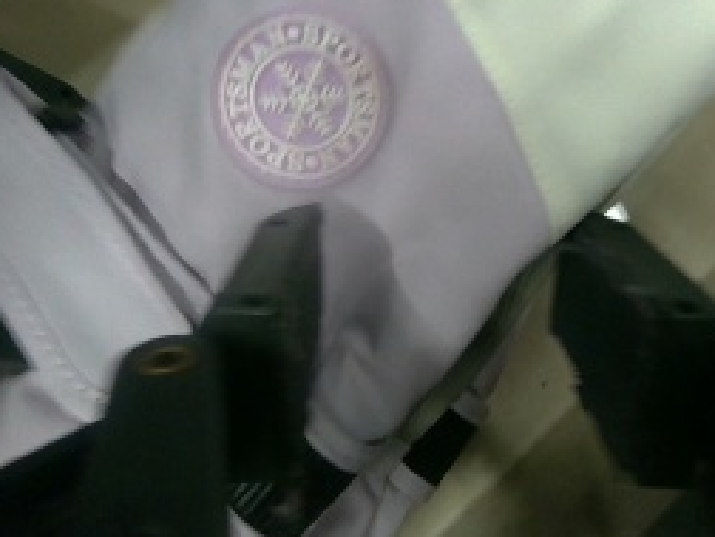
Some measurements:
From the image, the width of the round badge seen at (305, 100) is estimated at 2.8 centimeters.
